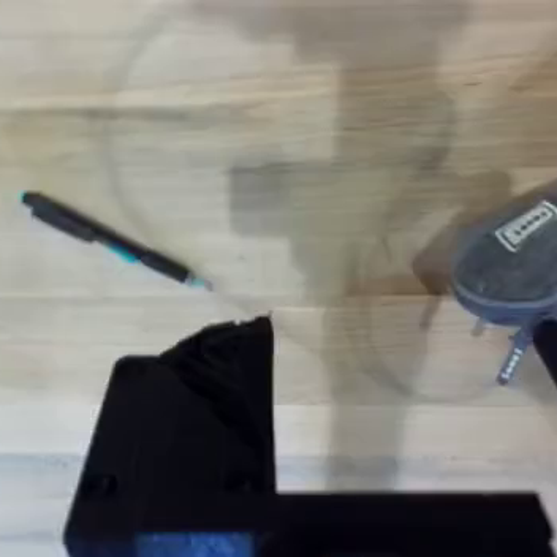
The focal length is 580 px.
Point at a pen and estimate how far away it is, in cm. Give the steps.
Position in the image: (53, 212)
Edges: (23, 198), (201, 287)
Size in the image = sqrt((201 - 23)^2 + (287 - 198)^2) = 199 px
Actual size: about 14.1 cm
Depth = focal length * actual size / size in the image = 580 * 14.1 / 199 = 41.1 cm
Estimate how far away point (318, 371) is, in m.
0.448
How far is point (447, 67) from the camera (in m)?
0.378
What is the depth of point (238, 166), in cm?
40.4
